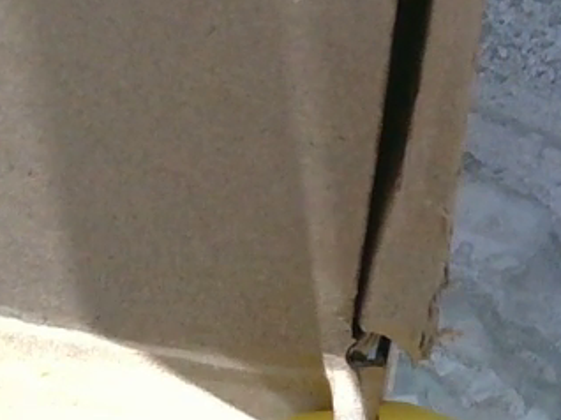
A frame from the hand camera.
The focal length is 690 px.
Q1. Tell me the distance from the viewpoint to point (489, 32). Answer in millimeters. Tell me briefly.
A1. Approximately 123 mm.

Q2. Identify the one closer to the camera: point (154, 348) or point (514, 57). Answer in a sentence.
A2. Point (154, 348) is closer.

Q3. Given point (404, 239) and point (547, 165), return the one closer to the camera. Answer in a sentence.
A3. That's point (404, 239).

Q4. Camera distance of point (37, 161), in millimeters? Answer in a sentence.
A4. That's 88 mm.

Q5. So how far away from us is point (217, 143) in this picture, in millimeters? Answer in a sentence.
A5. It's about 82 mm away.

